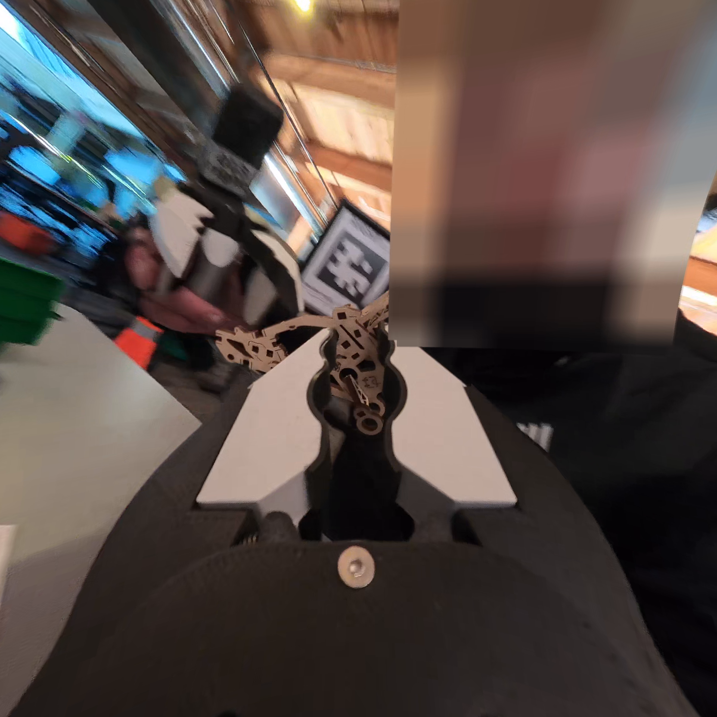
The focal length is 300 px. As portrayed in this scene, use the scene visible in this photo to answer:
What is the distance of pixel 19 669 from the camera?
4.82 inches

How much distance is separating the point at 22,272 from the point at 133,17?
450.4 centimetres

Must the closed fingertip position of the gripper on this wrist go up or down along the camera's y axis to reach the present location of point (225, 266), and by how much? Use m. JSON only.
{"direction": "up", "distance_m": 0.056}

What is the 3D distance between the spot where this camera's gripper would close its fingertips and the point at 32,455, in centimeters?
25.7

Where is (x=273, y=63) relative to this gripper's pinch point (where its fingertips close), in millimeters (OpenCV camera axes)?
(-947, -3287, 3217)

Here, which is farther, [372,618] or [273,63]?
[273,63]

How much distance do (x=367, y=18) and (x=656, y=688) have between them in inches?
151.01

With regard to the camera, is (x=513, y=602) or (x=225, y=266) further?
(x=225, y=266)

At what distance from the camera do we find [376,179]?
160.03 inches

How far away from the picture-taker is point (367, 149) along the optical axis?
399.9 centimetres

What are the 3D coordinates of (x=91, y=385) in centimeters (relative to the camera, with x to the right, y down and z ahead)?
(-30.1, 3.1, 34.0)

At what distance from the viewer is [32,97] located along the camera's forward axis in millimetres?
4202

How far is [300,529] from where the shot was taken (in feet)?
1.029

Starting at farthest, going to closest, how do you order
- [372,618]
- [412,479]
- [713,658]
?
[713,658], [412,479], [372,618]

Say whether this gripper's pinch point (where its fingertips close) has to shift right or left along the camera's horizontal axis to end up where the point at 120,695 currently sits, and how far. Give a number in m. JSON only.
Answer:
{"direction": "left", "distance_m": 0.030}

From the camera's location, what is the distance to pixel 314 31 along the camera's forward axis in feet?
9.504

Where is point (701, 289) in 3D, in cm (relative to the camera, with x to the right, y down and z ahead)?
(320.9, -64.1, 281.4)

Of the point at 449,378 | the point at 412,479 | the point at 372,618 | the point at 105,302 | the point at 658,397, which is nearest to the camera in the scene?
the point at 372,618

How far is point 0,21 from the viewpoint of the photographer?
3930mm

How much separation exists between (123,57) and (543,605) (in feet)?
23.406

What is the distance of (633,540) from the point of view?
235mm

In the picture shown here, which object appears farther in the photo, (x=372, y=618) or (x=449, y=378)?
(x=449, y=378)

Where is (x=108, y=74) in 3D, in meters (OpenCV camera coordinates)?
(-3.854, -4.366, 4.630)

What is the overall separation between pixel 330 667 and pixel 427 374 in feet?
0.244

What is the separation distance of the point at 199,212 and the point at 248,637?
0.214 metres

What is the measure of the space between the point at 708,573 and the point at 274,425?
31.9 cm

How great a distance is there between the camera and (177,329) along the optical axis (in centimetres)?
24.6
